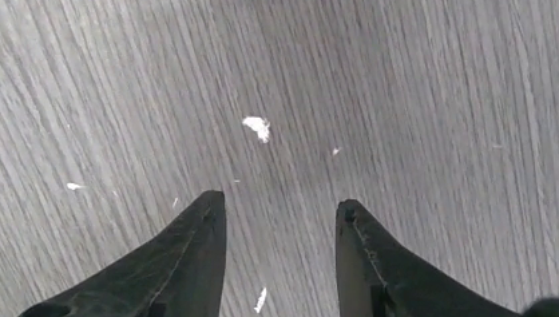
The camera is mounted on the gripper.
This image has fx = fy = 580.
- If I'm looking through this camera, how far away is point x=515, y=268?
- 8.5 inches
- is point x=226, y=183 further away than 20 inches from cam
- nope
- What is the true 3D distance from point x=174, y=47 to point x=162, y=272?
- 3.8 inches
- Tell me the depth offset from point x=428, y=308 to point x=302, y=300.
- 5.1 inches
